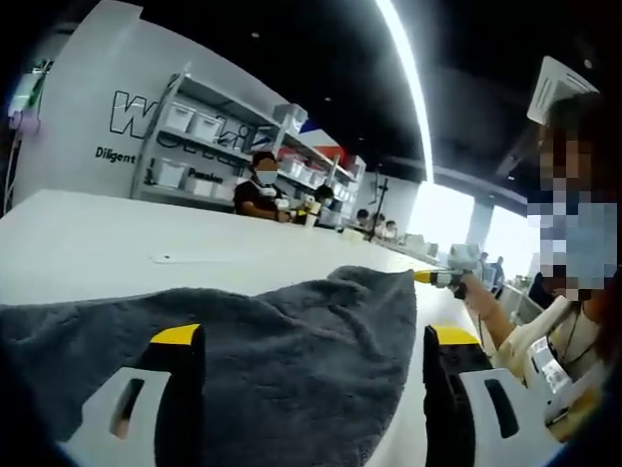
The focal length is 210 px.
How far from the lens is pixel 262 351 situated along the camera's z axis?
178 millimetres

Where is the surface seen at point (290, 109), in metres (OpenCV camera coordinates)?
(-0.305, -1.781, 2.663)

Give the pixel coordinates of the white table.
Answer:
(90,246)

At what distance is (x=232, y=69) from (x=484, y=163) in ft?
16.389

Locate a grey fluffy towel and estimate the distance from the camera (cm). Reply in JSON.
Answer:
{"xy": [290, 346], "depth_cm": 19.3}

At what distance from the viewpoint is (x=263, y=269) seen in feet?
1.468

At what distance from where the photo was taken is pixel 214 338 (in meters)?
0.178

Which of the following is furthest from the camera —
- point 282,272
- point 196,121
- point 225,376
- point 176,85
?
point 196,121

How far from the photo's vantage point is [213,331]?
18.7 cm

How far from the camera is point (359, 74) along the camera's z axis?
216.5 centimetres

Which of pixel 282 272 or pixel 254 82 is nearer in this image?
pixel 282 272

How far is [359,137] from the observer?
4439 millimetres

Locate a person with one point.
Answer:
[579, 297]

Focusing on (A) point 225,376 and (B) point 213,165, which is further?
(B) point 213,165

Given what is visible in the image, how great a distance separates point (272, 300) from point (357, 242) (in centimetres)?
129.1

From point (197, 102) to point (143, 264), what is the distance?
2.626m

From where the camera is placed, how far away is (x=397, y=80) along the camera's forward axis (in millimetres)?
2063

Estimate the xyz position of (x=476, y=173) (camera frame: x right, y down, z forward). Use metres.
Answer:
(4.001, -1.464, 3.799)

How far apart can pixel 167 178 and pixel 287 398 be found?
2248mm

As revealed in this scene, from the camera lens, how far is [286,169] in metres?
3.114
